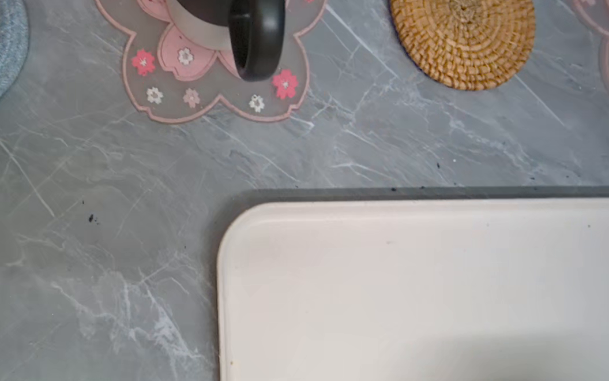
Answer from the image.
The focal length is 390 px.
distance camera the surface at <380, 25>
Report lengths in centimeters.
Close to 29.7 centimeters.

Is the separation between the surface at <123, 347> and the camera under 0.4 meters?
yes

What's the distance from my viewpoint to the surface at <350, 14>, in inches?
I'd estimate 11.4 inches.

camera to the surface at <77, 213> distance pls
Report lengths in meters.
Its depth is about 0.201 meters.

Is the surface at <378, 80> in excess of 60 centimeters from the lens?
no

